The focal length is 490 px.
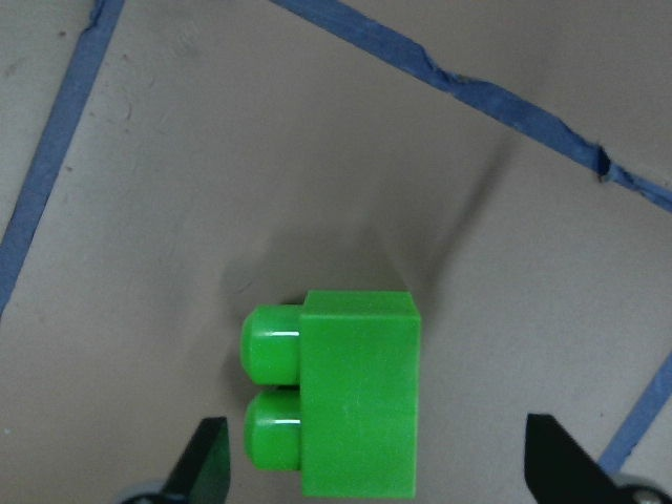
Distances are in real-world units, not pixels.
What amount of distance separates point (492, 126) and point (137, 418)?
0.563 ft

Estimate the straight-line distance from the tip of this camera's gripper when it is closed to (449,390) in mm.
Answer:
39

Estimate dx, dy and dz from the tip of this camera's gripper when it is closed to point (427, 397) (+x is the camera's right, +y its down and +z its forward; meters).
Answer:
(0.022, -0.003, 0.025)

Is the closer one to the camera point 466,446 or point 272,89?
point 272,89

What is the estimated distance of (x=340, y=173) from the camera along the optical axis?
0.562ft

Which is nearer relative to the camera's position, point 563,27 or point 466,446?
point 563,27

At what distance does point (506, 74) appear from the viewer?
16.4 cm

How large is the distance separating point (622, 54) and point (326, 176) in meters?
0.107

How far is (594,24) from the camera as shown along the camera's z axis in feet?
0.527

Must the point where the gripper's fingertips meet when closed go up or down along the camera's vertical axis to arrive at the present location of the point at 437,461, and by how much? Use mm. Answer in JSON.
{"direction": "down", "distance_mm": 24}

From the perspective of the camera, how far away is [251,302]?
181mm

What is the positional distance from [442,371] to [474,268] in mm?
41

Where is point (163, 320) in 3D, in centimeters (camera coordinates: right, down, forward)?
(-6.5, 2.6, 18.3)

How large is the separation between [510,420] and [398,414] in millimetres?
60

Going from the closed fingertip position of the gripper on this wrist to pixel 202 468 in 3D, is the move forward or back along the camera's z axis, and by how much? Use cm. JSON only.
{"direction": "back", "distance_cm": 4.2}

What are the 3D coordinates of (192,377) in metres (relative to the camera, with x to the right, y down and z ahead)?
(-0.056, 0.048, 0.186)

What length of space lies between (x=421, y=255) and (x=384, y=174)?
0.032 meters

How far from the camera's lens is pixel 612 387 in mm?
183

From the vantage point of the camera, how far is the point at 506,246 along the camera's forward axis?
17.4 centimetres

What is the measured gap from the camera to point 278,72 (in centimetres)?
16.6

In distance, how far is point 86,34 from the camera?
0.165 meters

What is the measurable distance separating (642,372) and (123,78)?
215 millimetres

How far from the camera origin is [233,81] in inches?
6.57

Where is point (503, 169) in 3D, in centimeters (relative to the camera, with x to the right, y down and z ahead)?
(5.7, -2.9, 17.0)
